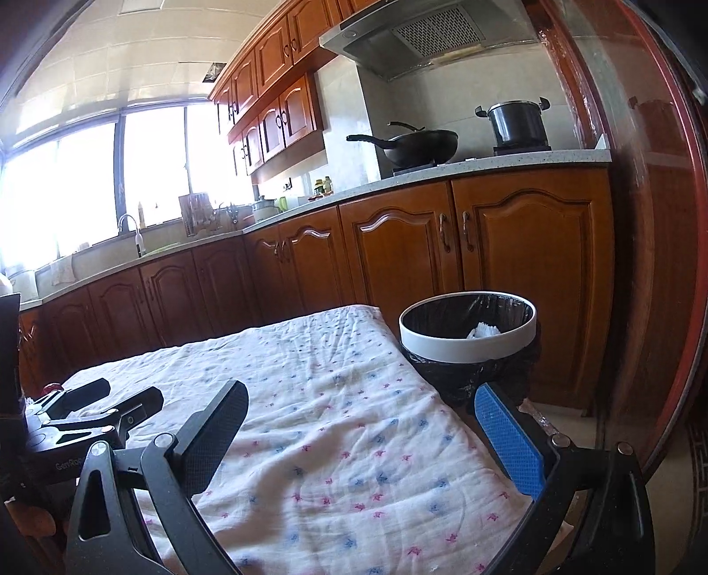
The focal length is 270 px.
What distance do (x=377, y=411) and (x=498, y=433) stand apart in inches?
6.88

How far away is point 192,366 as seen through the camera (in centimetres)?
42.1

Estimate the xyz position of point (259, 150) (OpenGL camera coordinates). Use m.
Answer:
(-0.722, 1.108, -1.660)

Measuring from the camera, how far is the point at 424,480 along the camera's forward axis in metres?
0.160

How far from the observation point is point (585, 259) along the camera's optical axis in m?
0.513

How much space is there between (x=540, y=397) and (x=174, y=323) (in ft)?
5.847

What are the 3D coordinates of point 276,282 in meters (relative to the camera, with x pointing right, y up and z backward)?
(-0.465, 0.118, -1.485)

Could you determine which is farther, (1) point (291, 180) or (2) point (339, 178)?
(1) point (291, 180)

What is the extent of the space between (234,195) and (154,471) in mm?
2417

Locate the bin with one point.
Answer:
[468,336]

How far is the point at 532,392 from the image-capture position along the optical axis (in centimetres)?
70.6

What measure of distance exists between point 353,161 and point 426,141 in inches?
18.70

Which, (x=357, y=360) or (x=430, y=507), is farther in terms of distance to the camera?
(x=357, y=360)

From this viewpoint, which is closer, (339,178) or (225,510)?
(225,510)

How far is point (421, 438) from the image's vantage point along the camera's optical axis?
201 millimetres

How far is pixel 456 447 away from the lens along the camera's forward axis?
181mm

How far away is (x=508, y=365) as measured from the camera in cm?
27.7

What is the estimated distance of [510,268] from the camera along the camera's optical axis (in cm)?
66.1
